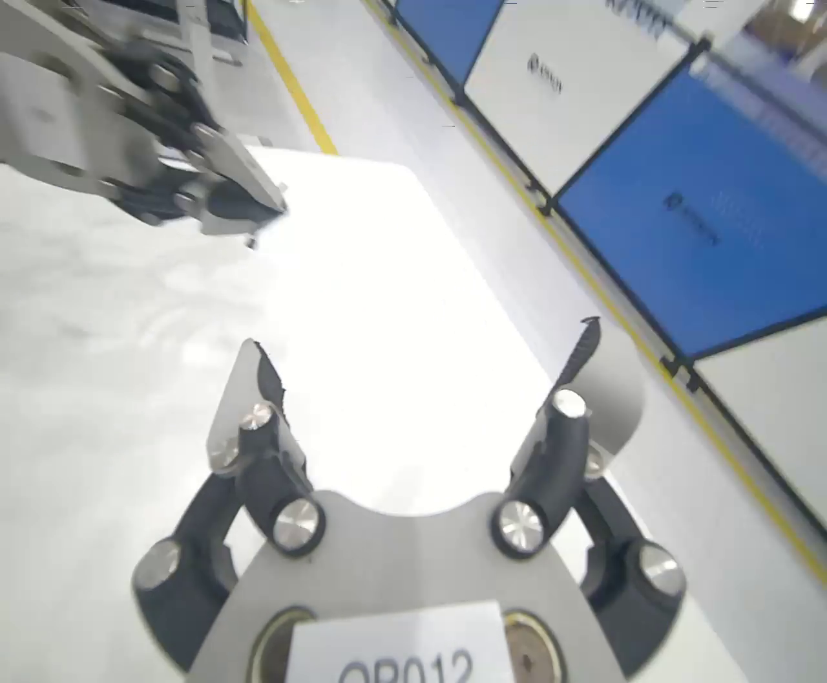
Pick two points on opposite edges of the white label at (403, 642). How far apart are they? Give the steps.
Real size ≈ 3.2 cm
Endpoints: (292, 642), (505, 642)
Size in the image = 505 - 292 = 213 px
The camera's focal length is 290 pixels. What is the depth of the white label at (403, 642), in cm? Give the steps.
Distance from the camera = focal length × real size / size in the image = 290 × 3.2 / 213 = 4.4 cm
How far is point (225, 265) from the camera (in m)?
0.326
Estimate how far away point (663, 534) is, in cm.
107.3
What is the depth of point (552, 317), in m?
1.485
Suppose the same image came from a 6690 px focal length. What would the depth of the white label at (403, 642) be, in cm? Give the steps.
Distance from the camera = focal length × real size / size in the image = 6690 × 3.2 / 213 = 100.5 cm
